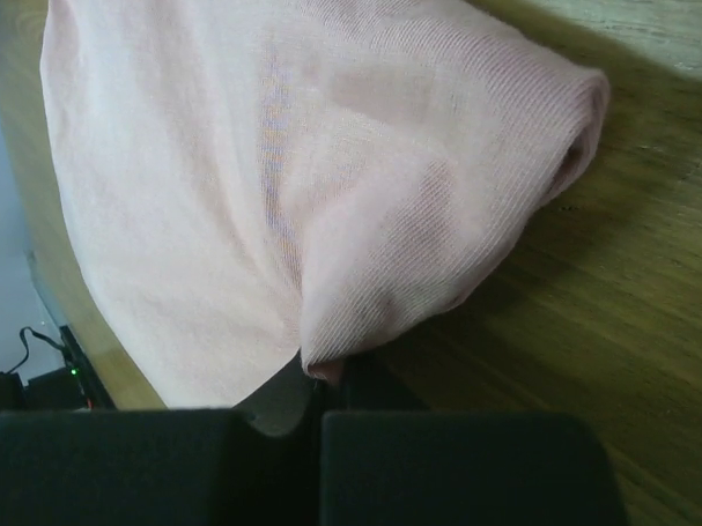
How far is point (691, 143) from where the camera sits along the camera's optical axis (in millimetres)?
73

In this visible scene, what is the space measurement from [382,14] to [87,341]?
1.900 ft

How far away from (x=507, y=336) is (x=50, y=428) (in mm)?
97

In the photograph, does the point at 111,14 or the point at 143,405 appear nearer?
the point at 111,14

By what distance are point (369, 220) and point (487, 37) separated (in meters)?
0.043

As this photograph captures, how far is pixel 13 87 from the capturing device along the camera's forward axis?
1.511 feet

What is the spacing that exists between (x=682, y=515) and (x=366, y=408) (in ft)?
0.234

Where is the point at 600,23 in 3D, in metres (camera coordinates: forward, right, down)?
(0.078, 0.044, -0.042)

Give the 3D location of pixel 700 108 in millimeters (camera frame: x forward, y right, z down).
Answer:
(71, 56, -25)

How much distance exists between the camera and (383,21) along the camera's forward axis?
0.324 ft

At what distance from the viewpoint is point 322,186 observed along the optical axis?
122 mm

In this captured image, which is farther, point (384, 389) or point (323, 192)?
point (323, 192)

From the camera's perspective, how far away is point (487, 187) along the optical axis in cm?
8.7

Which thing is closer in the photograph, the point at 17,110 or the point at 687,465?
the point at 687,465

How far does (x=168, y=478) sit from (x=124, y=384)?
48.9cm

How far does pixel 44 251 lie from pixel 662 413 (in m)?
0.700

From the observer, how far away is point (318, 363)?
103 mm

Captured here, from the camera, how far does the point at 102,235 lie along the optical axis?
0.246 meters

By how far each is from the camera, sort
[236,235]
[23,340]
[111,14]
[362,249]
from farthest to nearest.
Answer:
[23,340]
[111,14]
[236,235]
[362,249]

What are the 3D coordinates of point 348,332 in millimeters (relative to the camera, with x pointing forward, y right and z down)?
(105, 0, 16)

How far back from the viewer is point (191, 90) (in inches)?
6.54

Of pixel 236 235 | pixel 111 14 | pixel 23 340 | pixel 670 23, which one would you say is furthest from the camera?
pixel 23 340

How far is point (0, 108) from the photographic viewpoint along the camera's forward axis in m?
0.549
